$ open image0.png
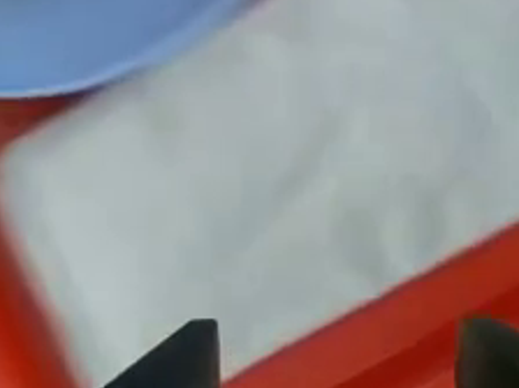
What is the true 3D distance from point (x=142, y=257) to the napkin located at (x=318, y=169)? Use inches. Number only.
2.9
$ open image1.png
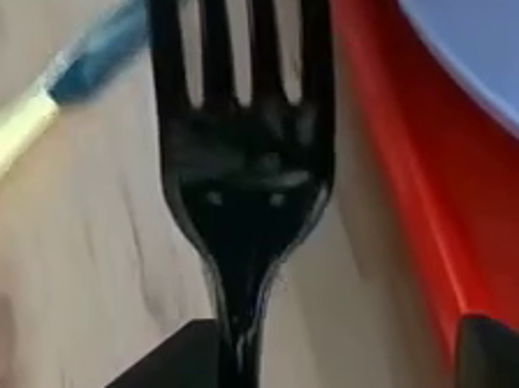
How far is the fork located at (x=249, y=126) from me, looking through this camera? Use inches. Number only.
4.3
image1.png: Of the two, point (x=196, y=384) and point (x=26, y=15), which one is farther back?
point (x=26, y=15)
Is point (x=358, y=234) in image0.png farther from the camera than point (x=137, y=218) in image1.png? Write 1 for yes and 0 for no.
1
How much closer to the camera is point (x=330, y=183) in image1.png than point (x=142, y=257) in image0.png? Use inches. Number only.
7.0
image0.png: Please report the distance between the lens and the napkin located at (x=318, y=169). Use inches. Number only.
11.1
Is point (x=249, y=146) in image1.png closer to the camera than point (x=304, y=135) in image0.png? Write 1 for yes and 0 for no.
1
